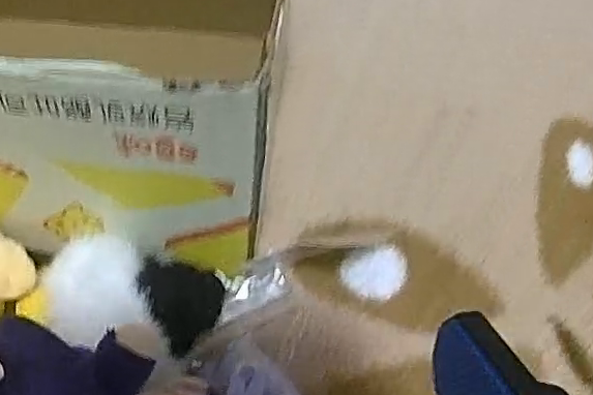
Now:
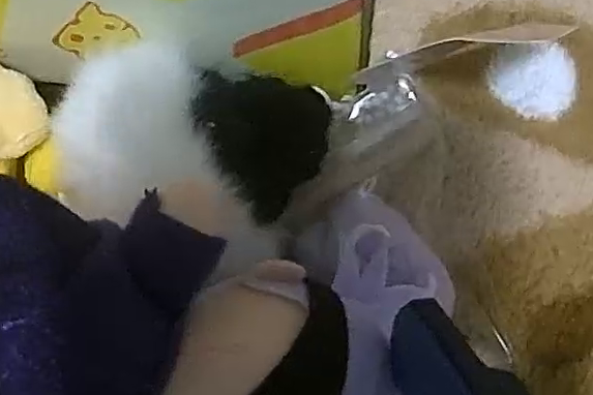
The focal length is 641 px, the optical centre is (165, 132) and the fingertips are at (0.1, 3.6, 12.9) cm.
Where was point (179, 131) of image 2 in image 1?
[128, 292]
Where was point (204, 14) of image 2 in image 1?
[148, 220]
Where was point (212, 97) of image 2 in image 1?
[150, 273]
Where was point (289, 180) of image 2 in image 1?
[194, 330]
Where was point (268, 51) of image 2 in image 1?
[187, 246]
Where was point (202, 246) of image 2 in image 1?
[141, 365]
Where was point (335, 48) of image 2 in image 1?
[231, 246]
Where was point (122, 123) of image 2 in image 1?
[92, 284]
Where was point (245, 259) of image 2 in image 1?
[166, 375]
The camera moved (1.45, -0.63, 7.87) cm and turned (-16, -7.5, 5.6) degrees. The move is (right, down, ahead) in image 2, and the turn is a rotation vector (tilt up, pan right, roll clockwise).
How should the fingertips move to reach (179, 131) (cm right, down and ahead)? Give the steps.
Match in image 1: (128, 292)
Lens distortion: small
With the camera's turn undone = (128, 292) rotated by (16, 7.5, -5.6) degrees = (219, 109)
Disparity in x = 219 - 179 = 40 px
Pixels from centre = 219 - 165 = 54 px
Depth = (focal length × move right - pixels from centre × move ahead) / disparity = (641 × 1.45 - 54 × 7.87) / 40 = (929.45 - 424.98) / 40 = 504.47 / 40 = 12.6 cm
Right of the camera = (x - centre x) × depth / focal length = (179 - 165) × 12.6 / 641 = 0.3 cm
Down from the camera = (y - centre y) × depth / focal length = (131 - 132) × 12.6 / 641 = 0.0 cm
Offset = (right, down, depth) - fingertips = (0.3, 0.0, 12.6) - (0.1, 3.6, 12.9) = (0.2, -3.6, -0.3) cm
Between the fingers? no
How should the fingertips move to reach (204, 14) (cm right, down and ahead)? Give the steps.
Match in image 1: (148, 220)
Lens distortion: small
With the camera's turn undone = (148, 220) rotated by (16, 7.5, -5.6) degrees = (232, 37)
Disparity in x = 232 - 204 = 28 px
Pixels from centre = 232 - 165 = 67 px
Depth = (focal length × move right - pixels from centre × move ahead) / disparity = (641 × 1.45 - 67 × 7.87) / 28 = (929.45 - 527.29) / 28 = 402.16 / 28 = 14.4 cm
Right of the camera = (x - centre x) × depth / focal length = (204 - 165) × 14.4 / 641 = 0.9 cm
Down from the camera = (y - centre y) × depth / focal length = (14 - 132) × 14.4 / 641 = -2.7 cm
Offset = (right, down, depth) - fingertips = (0.9, -2.7, 14.4) - (0.1, 3.6, 12.9) = (0.8, -6.3, 1.5) cm
Between the fingers? no
